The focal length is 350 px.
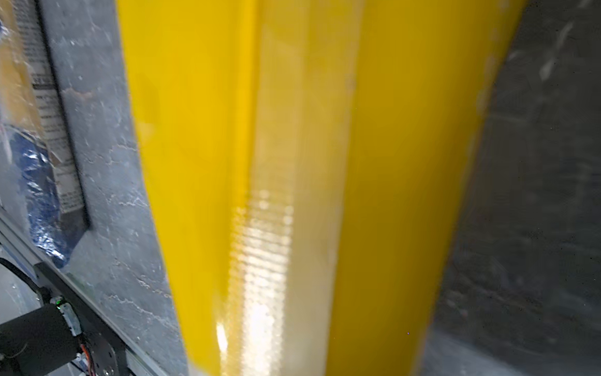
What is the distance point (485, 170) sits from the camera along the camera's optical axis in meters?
0.096

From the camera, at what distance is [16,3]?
0.225 meters

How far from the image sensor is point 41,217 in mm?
250

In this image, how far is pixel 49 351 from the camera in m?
0.321

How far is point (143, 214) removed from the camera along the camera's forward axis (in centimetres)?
21.7

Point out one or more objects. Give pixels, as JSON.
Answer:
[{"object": "yellow-ended bag", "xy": [298, 167]}]

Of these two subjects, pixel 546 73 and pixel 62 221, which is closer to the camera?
pixel 546 73

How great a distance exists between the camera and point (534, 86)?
0.087m

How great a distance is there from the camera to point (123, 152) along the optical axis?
21.5cm

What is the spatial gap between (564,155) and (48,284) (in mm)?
477

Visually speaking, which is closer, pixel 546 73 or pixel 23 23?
pixel 546 73

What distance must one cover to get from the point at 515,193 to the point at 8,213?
0.593m

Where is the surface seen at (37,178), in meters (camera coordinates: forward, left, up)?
(0.244, 0.187, 0.005)

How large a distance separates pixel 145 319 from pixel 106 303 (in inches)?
2.92

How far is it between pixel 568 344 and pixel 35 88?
30.4cm

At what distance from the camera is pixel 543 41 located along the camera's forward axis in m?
0.085

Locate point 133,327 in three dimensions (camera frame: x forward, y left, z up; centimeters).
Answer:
(27.8, 14.1, -11.1)

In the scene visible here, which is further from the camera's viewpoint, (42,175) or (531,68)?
(42,175)
